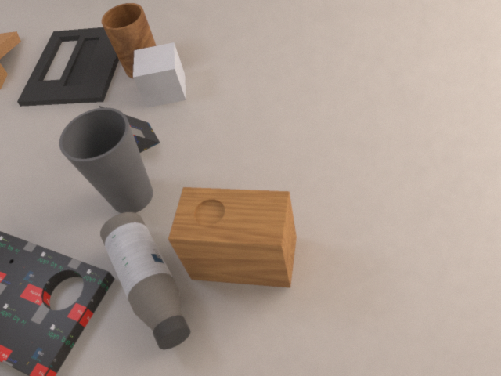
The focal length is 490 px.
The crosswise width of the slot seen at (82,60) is 0.025 m.
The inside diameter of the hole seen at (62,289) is 0.042 m.
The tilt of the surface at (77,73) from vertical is 90 deg.
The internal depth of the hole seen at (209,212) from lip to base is 0.003 m.
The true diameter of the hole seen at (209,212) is 0.027 m.
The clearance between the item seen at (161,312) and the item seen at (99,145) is 0.024 m.
